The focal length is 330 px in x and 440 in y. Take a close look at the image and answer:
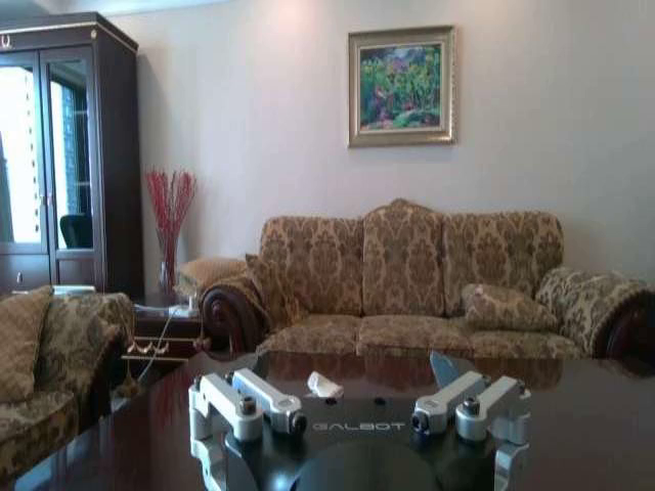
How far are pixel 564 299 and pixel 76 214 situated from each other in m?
3.263

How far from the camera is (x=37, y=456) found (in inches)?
39.63

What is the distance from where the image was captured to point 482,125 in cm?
241.2

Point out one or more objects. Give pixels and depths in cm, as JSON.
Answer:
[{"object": "tabletop", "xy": [583, 431], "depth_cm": 75.0}]

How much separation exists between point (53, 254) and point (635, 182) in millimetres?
4213

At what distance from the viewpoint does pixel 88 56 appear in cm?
235.1

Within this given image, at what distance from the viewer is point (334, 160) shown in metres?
2.576

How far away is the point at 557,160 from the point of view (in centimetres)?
234.5

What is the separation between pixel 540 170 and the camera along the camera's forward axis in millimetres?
2364

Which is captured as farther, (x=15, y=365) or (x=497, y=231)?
(x=497, y=231)

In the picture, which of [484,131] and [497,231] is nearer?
[497,231]

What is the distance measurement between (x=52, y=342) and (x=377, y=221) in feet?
5.841

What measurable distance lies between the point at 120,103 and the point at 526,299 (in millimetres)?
2993

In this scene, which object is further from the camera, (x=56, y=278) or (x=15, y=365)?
(x=56, y=278)

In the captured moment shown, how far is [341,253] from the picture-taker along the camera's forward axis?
2.276 meters

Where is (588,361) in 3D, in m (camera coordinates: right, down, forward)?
(0.902, 0.289, 1.154)

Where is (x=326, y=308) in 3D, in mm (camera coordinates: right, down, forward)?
(-33, 282, 2215)

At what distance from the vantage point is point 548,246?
6.775 feet
